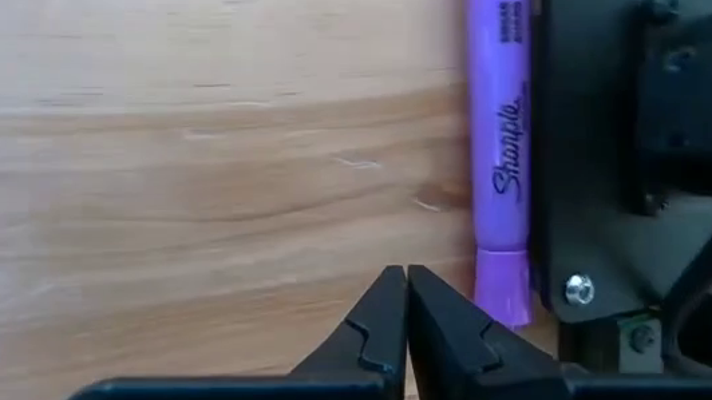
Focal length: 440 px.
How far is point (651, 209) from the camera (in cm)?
13.3
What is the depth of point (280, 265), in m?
0.13
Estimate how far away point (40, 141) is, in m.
0.11
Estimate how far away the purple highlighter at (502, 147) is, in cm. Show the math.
Physical size ≈ 1.8 cm
Edge pixels: (472, 147), (529, 147)
Apparent size = 529 − 472 = 57 px
Depth = focal length × physical size / apparent size = 440 × 1.8 / 57 = 13.9 cm
